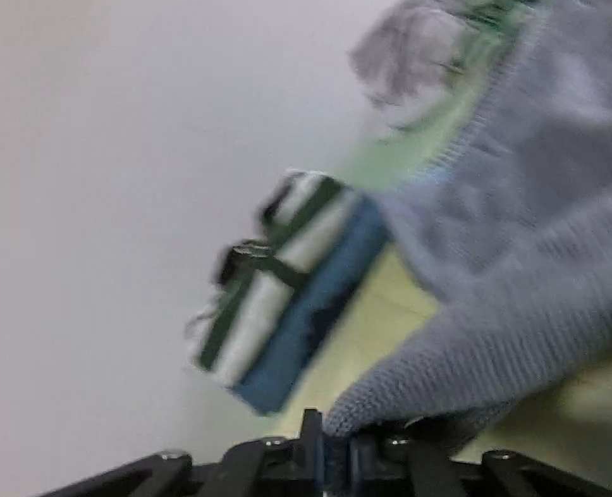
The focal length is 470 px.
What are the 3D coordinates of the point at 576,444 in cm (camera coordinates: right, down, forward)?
(10.9, 7.6, 15.6)

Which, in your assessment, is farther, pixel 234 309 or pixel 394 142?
pixel 394 142

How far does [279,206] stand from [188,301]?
21.5 centimetres

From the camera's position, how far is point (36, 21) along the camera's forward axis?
1.758ft

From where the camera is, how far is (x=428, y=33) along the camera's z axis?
49.6cm

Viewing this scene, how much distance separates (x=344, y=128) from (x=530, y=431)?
0.528 meters

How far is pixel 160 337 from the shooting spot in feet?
2.033

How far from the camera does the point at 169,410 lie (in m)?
0.630

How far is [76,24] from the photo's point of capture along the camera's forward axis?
551 millimetres

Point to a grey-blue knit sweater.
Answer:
(598, 188)

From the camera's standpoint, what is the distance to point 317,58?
0.621m

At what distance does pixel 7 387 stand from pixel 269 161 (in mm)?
503

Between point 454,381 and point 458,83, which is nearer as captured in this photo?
point 454,381

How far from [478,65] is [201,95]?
348 mm

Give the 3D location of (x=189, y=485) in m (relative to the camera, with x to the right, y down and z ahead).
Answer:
(-0.023, 0.045, 0.082)

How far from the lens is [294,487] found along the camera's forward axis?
89 mm

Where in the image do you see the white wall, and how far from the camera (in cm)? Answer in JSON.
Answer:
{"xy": [28, 137], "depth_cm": 55.5}

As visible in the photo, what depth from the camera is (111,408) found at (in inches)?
24.14

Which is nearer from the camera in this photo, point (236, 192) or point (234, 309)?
point (234, 309)
